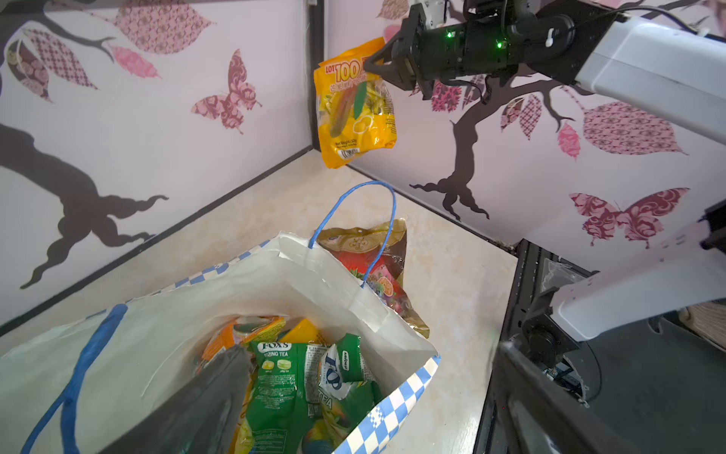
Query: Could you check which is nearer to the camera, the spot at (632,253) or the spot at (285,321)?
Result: The spot at (285,321).
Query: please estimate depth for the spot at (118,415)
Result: 11.4 in.
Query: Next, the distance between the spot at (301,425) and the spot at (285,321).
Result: 5.4 in.
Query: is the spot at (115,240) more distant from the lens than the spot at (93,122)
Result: Yes.
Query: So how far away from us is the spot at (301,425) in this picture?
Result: 12.3 in.
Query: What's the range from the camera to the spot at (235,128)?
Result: 26.4 in.
